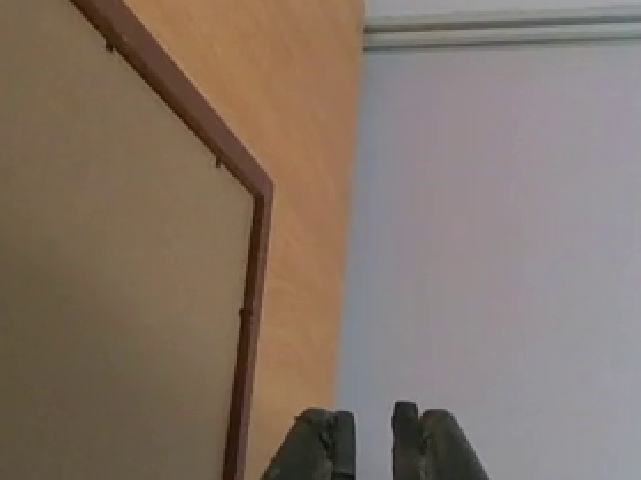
> Estimate how far from the lens pixel (x=605, y=359) is. I need it in cm. Answer in a sentence.
Pixel (x=605, y=359) appears at a camera distance of 78.9 cm.
> What's the range from the camera to pixel (x=237, y=403) in cm? Answer in a sentence.
As far as I can tell, pixel (x=237, y=403) is 54.3 cm from the camera.
> depth check: pixel (x=605, y=230) vs pixel (x=260, y=189), which is farther
Answer in a sentence.
Between pixel (x=605, y=230) and pixel (x=260, y=189), the object deeper in the scene is pixel (x=605, y=230).
> Which is farther out, pixel (x=550, y=308) or pixel (x=26, y=377)? Answer in a sentence.
Of pixel (x=550, y=308) and pixel (x=26, y=377), the more remote from the camera is pixel (x=550, y=308).
> Pixel (x=235, y=53) — depth in cm? Answer in a sentence.
Pixel (x=235, y=53) is at a depth of 55.2 cm.
> Please determine how far apart pixel (x=235, y=53) and pixel (x=550, y=308) are. I need it in cm. Answer in a sentence.
Pixel (x=235, y=53) and pixel (x=550, y=308) are 41.1 cm apart.
